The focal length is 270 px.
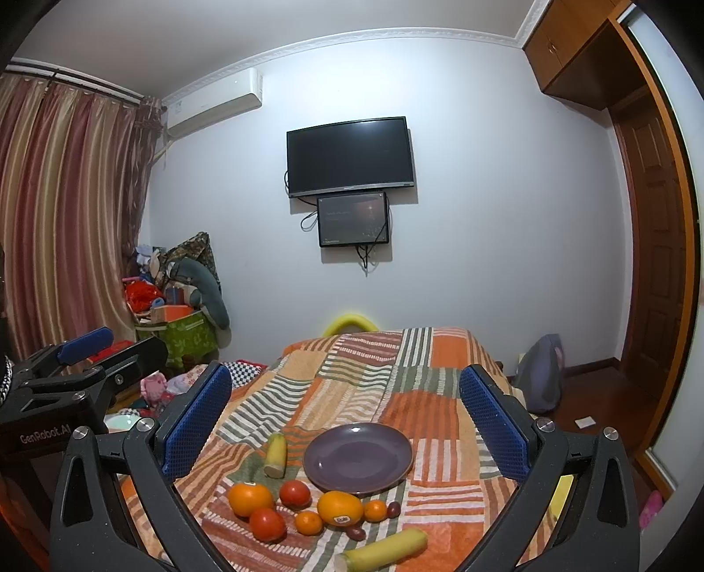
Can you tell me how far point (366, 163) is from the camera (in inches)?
55.03

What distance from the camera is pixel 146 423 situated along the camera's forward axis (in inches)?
2.57

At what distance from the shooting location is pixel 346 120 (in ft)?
4.72

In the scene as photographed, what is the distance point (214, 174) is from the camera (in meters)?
1.66

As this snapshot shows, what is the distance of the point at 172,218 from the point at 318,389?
189.1 centimetres

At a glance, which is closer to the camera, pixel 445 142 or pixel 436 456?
pixel 436 456

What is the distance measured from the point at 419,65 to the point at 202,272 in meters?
2.00

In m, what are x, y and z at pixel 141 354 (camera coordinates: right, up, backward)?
(-0.102, -0.031, -0.106)

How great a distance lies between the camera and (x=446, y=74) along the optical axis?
125.0 cm

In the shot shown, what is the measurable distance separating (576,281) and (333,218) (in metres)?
1.63

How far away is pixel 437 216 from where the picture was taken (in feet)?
4.73

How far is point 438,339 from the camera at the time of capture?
2.817 feet

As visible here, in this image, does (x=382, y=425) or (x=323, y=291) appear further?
(x=323, y=291)

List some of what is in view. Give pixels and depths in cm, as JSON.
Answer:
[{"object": "empty purple plate", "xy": [359, 458], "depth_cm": 41.9}, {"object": "grey bag", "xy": [539, 379], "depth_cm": 117.2}]

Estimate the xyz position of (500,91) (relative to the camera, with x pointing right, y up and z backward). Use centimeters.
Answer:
(101.9, 131.4, -119.5)

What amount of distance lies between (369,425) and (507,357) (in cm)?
139.8

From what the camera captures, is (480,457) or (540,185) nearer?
(480,457)

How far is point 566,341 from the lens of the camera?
1373 mm
